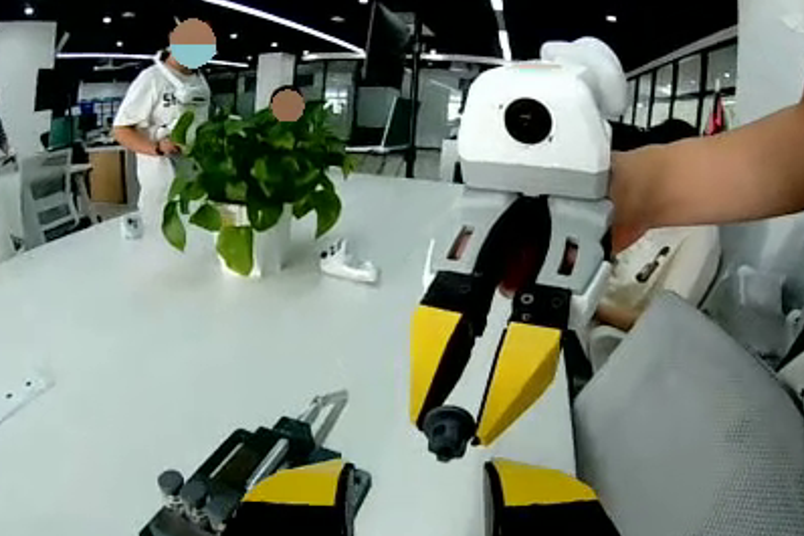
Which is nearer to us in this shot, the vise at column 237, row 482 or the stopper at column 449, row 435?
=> stopper
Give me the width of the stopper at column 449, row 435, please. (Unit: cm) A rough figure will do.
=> 2
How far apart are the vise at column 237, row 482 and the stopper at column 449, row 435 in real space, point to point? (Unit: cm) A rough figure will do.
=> 19
